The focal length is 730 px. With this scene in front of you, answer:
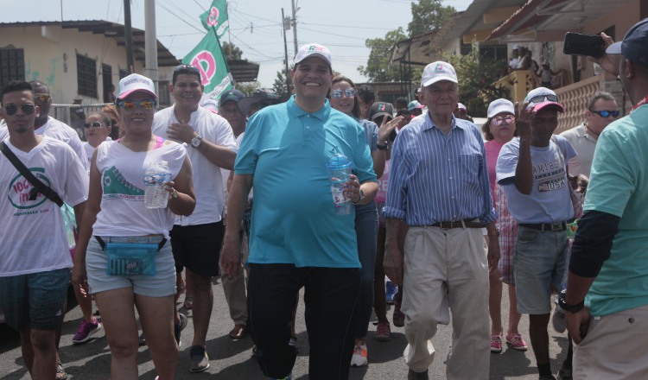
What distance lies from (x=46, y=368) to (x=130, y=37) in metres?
19.4

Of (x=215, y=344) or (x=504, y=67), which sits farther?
(x=504, y=67)

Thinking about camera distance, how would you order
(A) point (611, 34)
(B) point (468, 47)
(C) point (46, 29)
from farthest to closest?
(B) point (468, 47), (C) point (46, 29), (A) point (611, 34)

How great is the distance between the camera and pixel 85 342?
6812mm

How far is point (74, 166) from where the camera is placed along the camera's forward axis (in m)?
5.05

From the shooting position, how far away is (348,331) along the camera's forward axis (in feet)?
13.9

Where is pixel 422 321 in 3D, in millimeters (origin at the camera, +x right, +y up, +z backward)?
(632, -850, -4730)

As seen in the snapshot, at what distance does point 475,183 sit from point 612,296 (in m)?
1.89

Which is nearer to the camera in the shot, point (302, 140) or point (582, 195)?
point (302, 140)

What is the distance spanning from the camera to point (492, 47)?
1089 inches

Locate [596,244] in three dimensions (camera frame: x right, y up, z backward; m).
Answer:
(1.08, -0.22, -2.90)

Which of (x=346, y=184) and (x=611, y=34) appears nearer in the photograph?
(x=346, y=184)

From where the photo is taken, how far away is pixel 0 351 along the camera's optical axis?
659cm

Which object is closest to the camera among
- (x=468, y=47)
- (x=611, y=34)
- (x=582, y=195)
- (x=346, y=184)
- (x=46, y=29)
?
(x=346, y=184)

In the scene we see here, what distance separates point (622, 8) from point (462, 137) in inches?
436

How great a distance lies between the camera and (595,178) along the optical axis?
2.96 metres

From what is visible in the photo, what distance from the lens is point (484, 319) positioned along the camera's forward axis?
477 cm

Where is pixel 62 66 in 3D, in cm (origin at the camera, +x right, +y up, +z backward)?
(-839, 395, -2356)

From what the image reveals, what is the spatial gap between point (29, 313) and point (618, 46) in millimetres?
3799

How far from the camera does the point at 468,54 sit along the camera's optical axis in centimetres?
2602

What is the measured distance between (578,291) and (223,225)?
143 inches

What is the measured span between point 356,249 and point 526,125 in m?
1.55

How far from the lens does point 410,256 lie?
16.0ft
